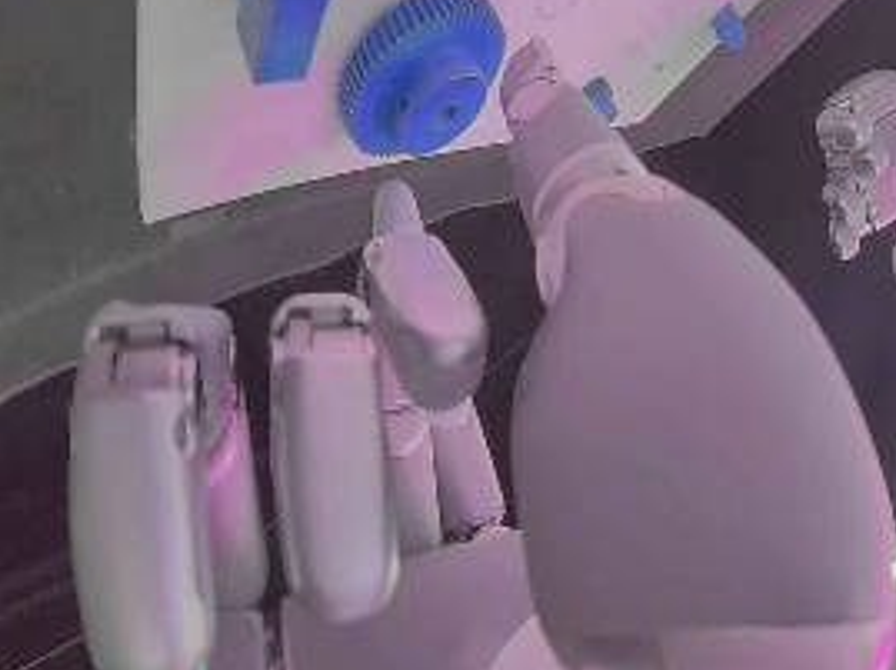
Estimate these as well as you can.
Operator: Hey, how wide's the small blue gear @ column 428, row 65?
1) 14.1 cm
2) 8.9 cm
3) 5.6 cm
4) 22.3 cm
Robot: 3)
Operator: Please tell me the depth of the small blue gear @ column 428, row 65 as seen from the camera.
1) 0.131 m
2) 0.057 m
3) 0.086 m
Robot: 1)
